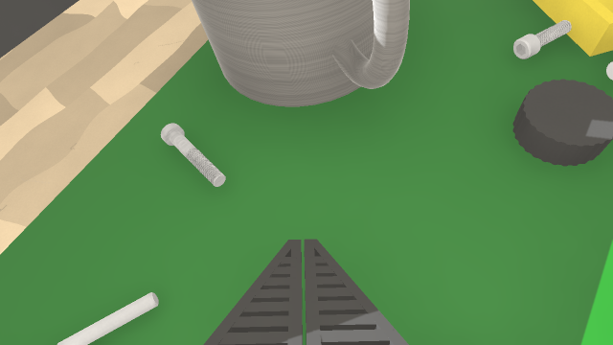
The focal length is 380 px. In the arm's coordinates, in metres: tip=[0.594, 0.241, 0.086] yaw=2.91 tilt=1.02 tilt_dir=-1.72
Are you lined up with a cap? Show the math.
Cap: pixel (564, 122)
Where the gripper would land, going straight down: (307, 258)
Gap right in the picture ≈ 0.095 m
Gap up in the picture ≈ 0.039 m
Picture right, in the arm's axes = (cos(yaw), sin(yaw)) = (cos(2.91), sin(2.91)) = (-0.973, 0.230)
Picture up, in the arm's axes = (-sin(yaw), cos(yaw)) = (-0.230, -0.973)
Move = gap right × picture right + gap up × picture up = 0.095 × (-0.973, 0.230) + 0.039 × (-0.230, -0.973) = (-0.101, -0.016) m
New position = tip + move = (0.594, 0.241) + (-0.101, -0.016) = (0.493, 0.225) m
Length of the move = √((-0.101)² + (-0.016)²) = 0.102 m
Lined up (within 0.02 m)? 0.102 ≥ 0.02, so no
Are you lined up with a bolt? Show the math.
Bolt: pixel (192, 153)
Where the gripper would land, going straight down: (307, 258)
Gap right in the picture ≈ -0.047 m
Gap up in the picture ≈ 0.045 m
Picture right, in the arm's axes = (cos(yaw), sin(yaw)) = (cos(2.91), sin(2.91)) = (-0.973, 0.230)
Picture up, in the arm's axes = (-sin(yaw), cos(yaw)) = (-0.230, -0.973)
Move = gap right × picture right + gap up × picture up = -0.047 × (-0.973, 0.230) + 0.045 × (-0.230, -0.973) = (0.035, -0.055) m
New position = tip + move = (0.594, 0.241) + (0.035, -0.055) = (0.629, 0.186) m
Length of the move = √(0.035² + (-0.055)²) = 0.065 m
Lined up (within 0.02 m)? 0.065 ≥ 0.02, so no
